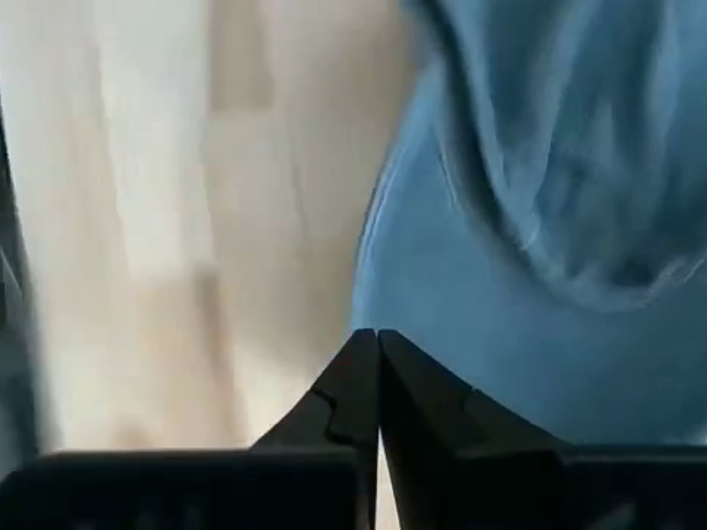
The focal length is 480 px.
Input: Where along the depth axis is pixel 604,308, counting from the camera? A rough figure will do.
Output: 190 millimetres
Input: Give me the depth of pixel 290,72. A rough figure will do.
Output: 213 millimetres
Input: Find the depth of pixel 93,161. A rough figure will do.
Output: 212 millimetres
Input: Pixel 56,245 is how far from pixel 21,501? A rough figure will do.
Output: 210 millimetres
Input: Tell me if pixel 21,501 is nearer to the camera than 10 millimetres.
Output: No
Input: Camera-to-pixel 56,245 range? A rough figure will do.
Output: 211 millimetres
Input: What's the 3D distance pixel 62,172 to pixel 691,47? A rough figure will do.
Output: 266 millimetres
